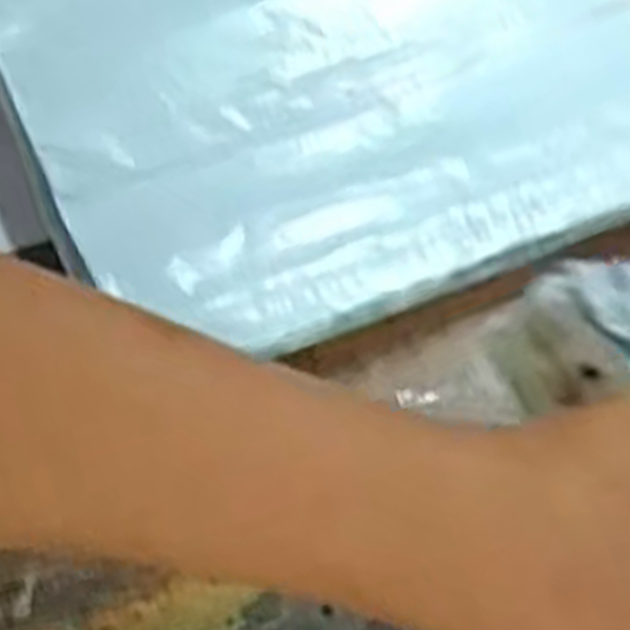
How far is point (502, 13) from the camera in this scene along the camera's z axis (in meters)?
0.87

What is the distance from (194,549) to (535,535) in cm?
8.6

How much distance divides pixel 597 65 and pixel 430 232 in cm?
19.3

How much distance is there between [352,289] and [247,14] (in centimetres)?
22.1

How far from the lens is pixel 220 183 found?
76.8 centimetres

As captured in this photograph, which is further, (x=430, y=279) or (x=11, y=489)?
(x=430, y=279)

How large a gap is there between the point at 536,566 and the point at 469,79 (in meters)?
0.56

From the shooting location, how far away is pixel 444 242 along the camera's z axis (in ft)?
2.50

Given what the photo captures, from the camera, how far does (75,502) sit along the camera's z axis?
1.091 feet

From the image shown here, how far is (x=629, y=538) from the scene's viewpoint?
31.2 centimetres

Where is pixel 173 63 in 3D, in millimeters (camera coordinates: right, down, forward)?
(-91, -162, 824)

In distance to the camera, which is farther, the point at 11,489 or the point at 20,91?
the point at 20,91

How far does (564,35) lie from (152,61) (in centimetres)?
27.7

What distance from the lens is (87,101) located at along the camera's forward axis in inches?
31.15

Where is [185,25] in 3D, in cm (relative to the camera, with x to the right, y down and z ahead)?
(-8.5, -19.0, 83.8)

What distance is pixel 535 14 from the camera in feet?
2.87

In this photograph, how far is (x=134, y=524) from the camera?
334 mm

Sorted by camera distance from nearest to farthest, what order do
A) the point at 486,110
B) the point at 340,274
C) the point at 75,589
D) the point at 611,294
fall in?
the point at 611,294 < the point at 75,589 < the point at 340,274 < the point at 486,110

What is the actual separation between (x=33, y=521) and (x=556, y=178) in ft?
1.73

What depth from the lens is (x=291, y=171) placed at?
0.77 m

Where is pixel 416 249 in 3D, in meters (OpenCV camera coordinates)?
(0.059, -0.038, 0.756)

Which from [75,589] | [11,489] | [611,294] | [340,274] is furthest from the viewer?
[340,274]

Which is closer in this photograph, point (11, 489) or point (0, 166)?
point (11, 489)
